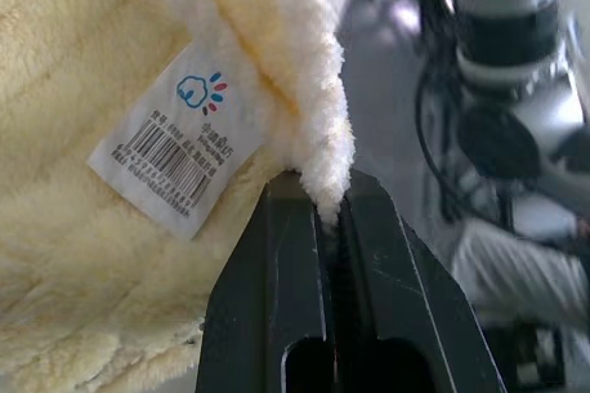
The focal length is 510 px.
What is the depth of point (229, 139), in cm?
10.1
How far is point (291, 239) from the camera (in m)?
0.070
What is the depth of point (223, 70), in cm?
10.0
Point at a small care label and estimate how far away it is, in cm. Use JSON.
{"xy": [173, 155], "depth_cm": 10.3}
